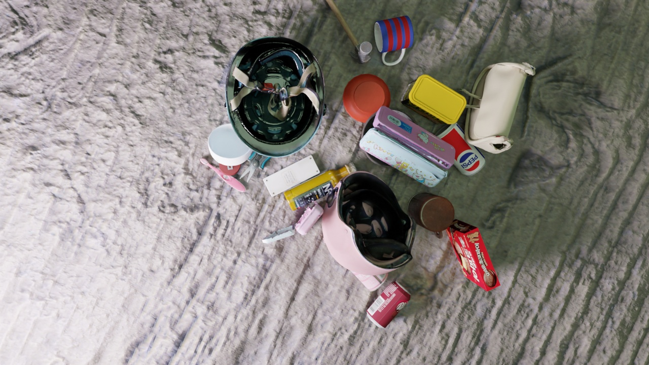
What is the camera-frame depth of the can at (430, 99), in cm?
113.4
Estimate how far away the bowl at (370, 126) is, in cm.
114.8
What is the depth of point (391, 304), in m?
1.153
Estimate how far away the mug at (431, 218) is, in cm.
115.7
